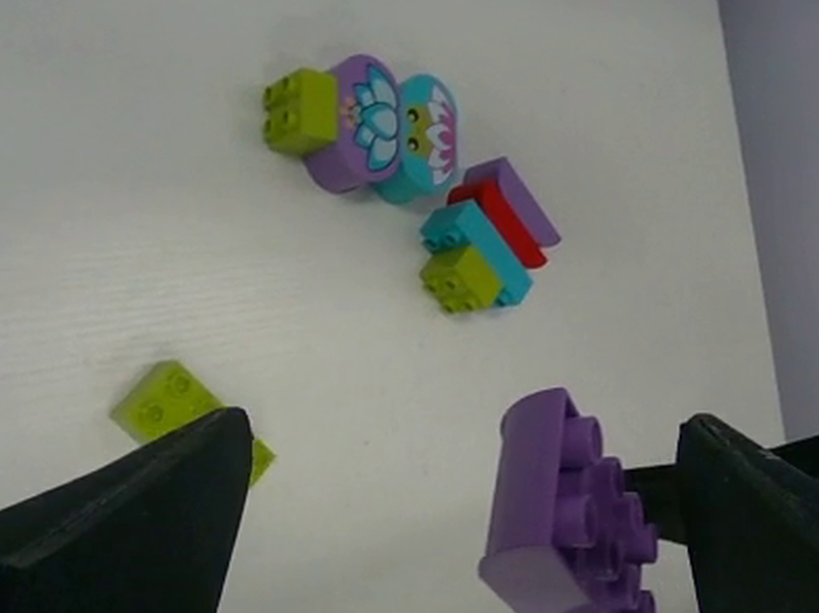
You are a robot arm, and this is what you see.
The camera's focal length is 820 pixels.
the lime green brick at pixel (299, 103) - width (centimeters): 3
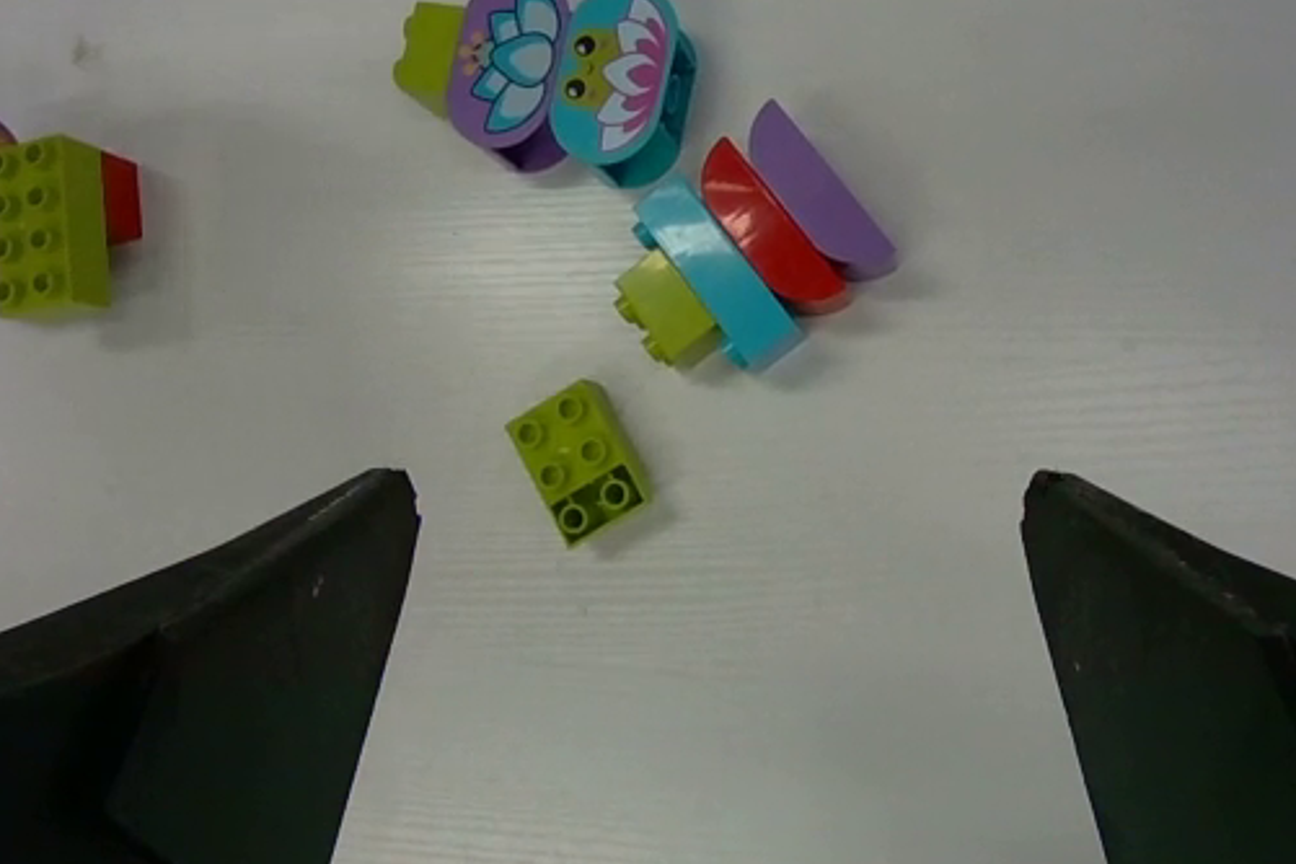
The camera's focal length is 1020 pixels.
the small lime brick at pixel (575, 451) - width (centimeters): 3
